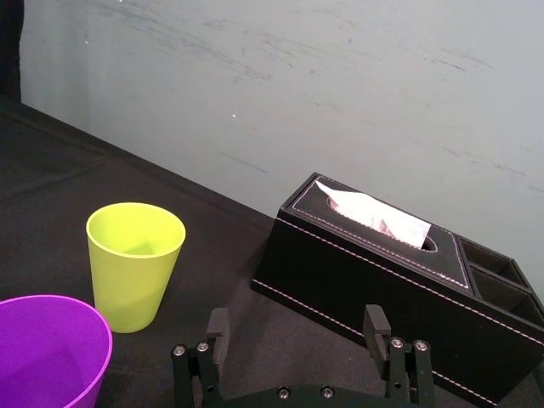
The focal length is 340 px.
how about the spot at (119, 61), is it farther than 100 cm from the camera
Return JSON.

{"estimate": false}

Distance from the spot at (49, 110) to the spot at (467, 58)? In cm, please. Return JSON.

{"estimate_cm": 97.3}

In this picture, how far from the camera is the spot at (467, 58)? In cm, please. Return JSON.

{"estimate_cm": 53.6}

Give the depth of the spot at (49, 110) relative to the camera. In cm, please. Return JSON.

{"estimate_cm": 88.0}

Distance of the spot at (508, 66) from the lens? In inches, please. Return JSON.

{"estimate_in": 20.6}

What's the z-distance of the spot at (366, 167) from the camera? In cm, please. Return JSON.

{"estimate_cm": 65.3}

